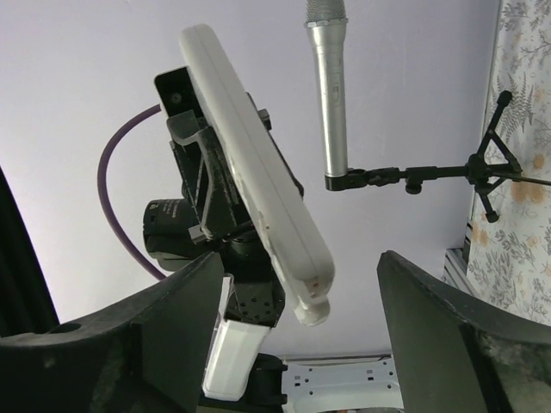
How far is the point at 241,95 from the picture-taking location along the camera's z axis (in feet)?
0.507

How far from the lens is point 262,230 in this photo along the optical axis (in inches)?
5.67

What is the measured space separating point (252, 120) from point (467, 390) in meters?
0.117

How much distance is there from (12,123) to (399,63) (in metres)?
0.738

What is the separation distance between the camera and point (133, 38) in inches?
26.19

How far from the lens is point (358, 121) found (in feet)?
2.261

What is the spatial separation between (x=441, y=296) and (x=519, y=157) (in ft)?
1.637

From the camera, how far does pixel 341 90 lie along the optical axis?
0.440 metres

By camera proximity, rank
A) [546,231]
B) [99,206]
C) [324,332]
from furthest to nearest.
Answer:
[324,332] > [99,206] > [546,231]

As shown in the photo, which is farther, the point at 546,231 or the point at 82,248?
the point at 82,248

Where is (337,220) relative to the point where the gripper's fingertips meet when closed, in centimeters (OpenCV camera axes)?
(12.2, 1.0, 62.7)

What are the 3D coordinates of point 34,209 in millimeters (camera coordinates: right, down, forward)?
(-512, 7, 825)

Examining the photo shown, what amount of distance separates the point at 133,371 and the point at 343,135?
424 mm

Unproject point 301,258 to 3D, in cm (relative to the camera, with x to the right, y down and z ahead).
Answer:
(0.9, 1.8, 12.7)

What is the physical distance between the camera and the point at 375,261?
80.7 cm

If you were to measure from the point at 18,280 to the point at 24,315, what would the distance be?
0.671 ft

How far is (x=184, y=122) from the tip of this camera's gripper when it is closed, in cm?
16.2

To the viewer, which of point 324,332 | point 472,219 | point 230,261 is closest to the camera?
point 230,261

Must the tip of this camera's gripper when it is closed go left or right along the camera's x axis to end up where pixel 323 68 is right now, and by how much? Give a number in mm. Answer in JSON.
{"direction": "right", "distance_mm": 46}

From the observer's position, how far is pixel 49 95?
0.721 metres

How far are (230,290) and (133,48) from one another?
0.513m

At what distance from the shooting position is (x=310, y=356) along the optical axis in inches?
36.87

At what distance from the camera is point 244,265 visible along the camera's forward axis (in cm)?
34.9

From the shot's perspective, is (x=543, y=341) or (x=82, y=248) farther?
(x=82, y=248)

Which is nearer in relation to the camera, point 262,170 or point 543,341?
point 543,341

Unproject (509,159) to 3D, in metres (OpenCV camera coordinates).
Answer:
(0.314, -0.063, 0.477)

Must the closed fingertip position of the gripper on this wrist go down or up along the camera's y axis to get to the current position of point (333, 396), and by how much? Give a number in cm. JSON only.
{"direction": "down", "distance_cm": 24.6}
